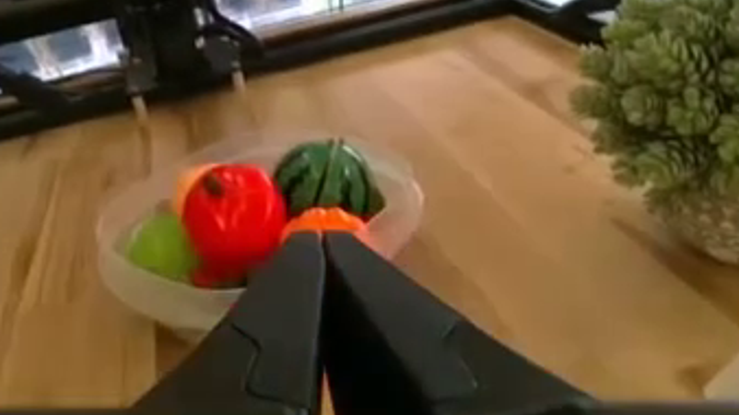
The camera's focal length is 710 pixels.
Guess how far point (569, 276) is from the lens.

Roughly 39.3 centimetres.

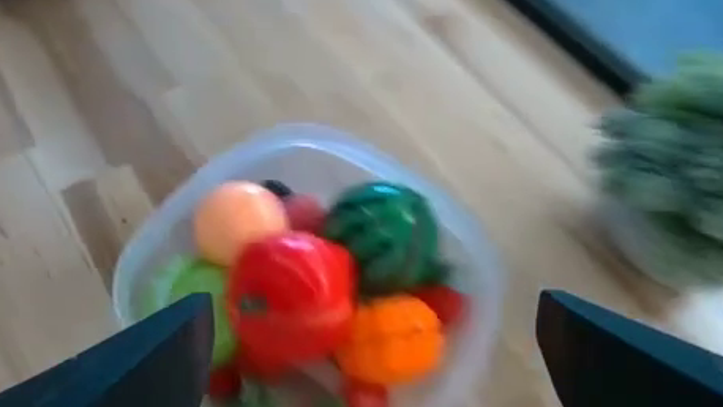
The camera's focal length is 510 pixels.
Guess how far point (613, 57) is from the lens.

Roughly 45.5 centimetres.

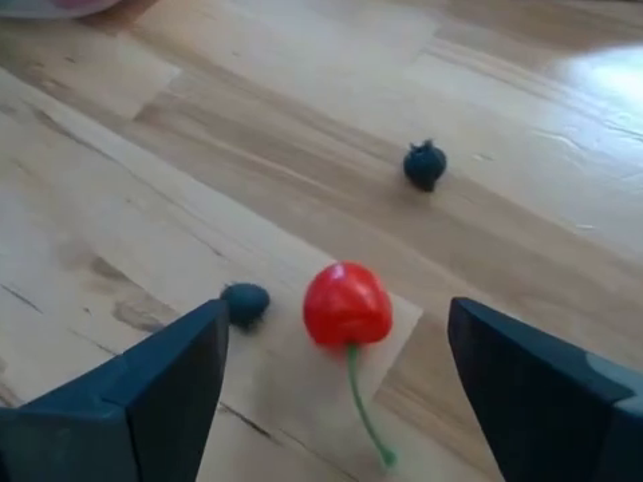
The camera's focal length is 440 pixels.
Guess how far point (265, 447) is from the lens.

Roughly 12.0 centimetres.

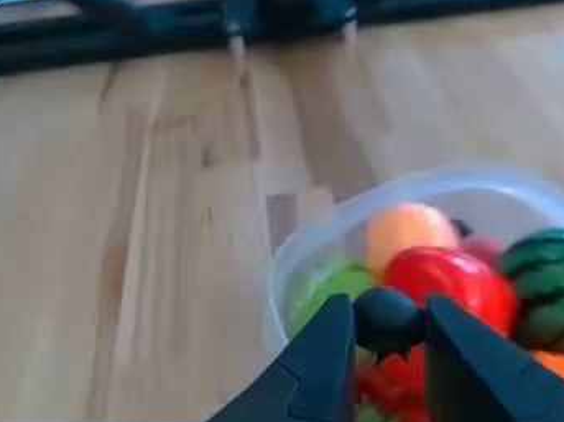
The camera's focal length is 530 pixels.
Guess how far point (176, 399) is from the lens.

Roughly 26.1 centimetres.

